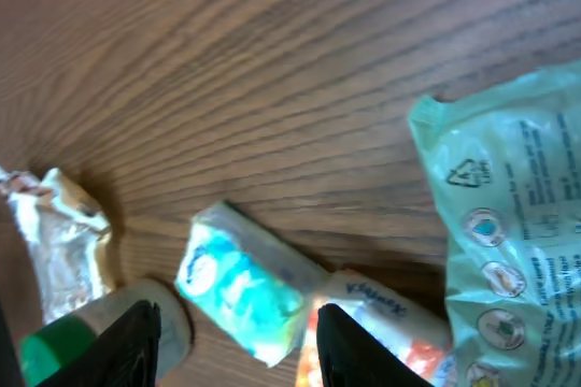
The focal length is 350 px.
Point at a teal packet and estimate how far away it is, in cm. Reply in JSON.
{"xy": [246, 278], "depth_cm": 15.8}
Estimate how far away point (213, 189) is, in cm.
20.2
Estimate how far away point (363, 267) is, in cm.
15.8
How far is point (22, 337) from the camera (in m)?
0.476
